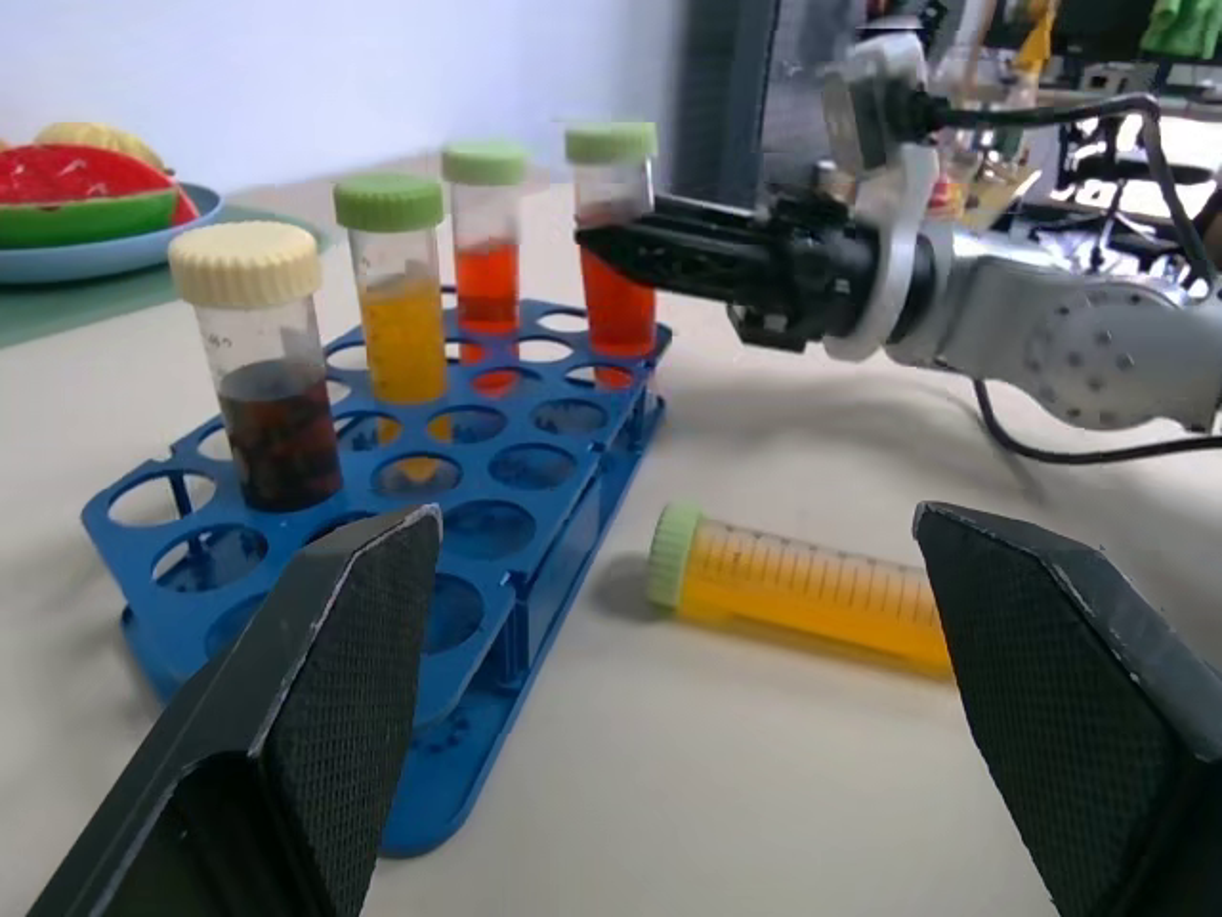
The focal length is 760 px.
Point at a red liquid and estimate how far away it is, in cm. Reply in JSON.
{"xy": [273, 402], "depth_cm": 20.5}
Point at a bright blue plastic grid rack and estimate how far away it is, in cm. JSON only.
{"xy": [527, 472], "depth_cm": 25.1}
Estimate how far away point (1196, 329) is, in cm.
27.6
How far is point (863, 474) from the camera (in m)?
0.324
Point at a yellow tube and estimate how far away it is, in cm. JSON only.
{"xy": [728, 577], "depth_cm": 24.5}
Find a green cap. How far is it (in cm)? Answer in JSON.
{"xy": [384, 201], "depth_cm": 24.0}
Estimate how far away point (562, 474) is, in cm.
24.6
